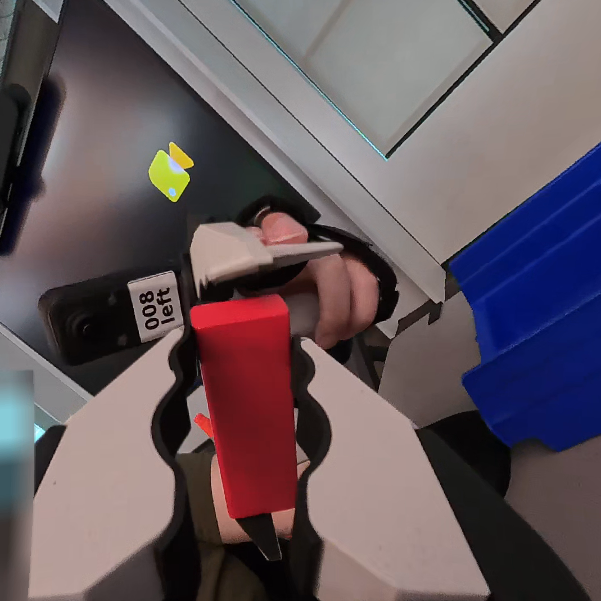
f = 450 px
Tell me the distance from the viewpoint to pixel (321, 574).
6.6 cm
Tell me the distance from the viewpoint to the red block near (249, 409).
14.8 cm
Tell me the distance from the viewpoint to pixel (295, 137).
271.8 cm
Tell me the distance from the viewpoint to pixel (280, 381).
14.6 cm
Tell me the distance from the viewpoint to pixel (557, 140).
257.1 cm
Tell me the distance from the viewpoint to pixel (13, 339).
428.6 cm
